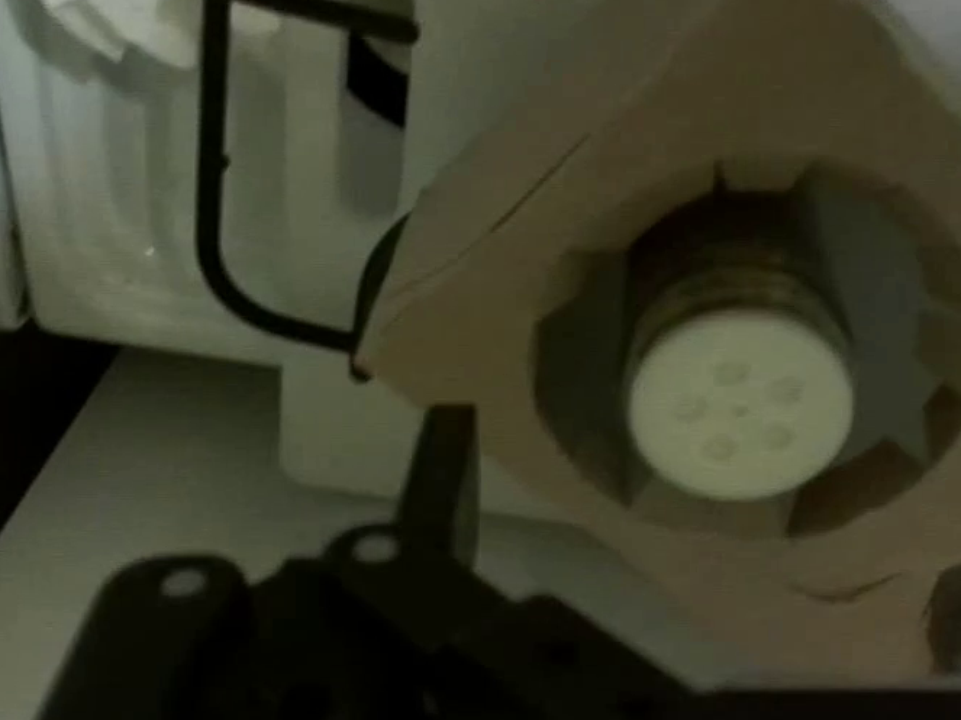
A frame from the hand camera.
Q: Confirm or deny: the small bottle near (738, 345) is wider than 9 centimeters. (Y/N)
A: N.
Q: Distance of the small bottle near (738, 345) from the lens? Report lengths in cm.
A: 17.6 centimeters.
